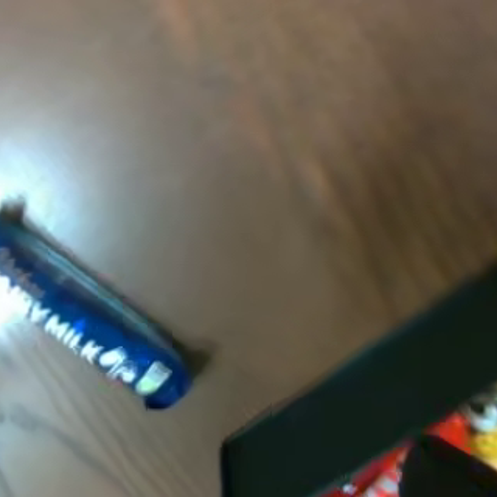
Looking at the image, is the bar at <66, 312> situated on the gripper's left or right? I'd say left.
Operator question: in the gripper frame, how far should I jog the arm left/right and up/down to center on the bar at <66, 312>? Go 5.6 cm to the left and 5.6 cm down.
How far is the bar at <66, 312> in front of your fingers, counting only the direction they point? Close to 15.3 cm.
